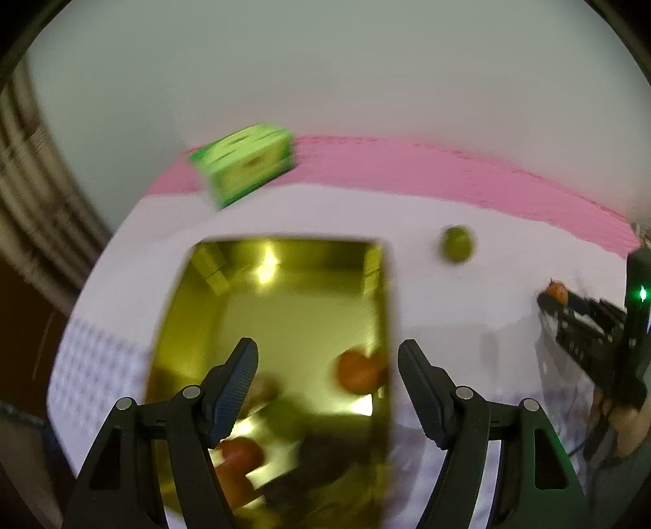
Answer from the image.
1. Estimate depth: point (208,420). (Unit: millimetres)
64 millimetres.
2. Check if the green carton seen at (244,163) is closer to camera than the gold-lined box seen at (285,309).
No.
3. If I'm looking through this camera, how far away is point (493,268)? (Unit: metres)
0.232 metres.
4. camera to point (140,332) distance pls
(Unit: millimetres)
207 millimetres.
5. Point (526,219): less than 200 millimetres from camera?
No.
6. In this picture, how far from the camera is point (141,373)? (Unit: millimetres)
182 millimetres.
